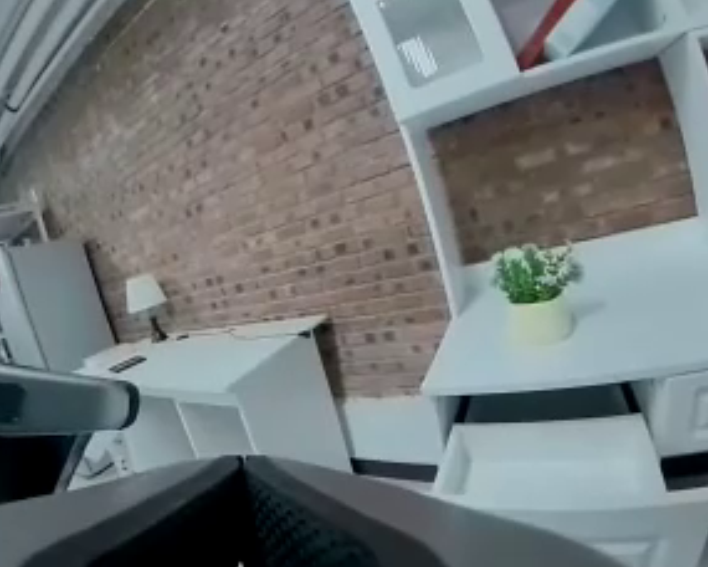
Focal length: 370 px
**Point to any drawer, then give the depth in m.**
567,473, 0.63m

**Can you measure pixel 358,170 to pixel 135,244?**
around 1.36m

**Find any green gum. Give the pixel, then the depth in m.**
can't see any green gum

